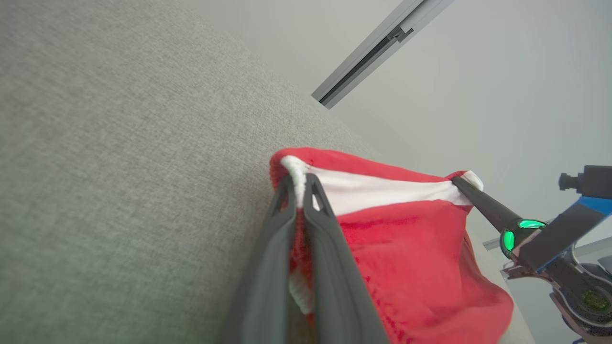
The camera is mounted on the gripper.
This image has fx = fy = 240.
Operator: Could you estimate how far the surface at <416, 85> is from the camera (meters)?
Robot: about 0.578 meters
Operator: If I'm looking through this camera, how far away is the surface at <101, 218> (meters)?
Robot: about 0.083 meters
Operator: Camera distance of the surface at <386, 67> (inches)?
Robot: about 21.8 inches
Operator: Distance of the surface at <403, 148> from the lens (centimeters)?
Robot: about 71.6 centimeters
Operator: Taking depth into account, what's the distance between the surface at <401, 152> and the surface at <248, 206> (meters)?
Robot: about 0.683 meters
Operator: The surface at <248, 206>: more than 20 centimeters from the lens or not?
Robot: no
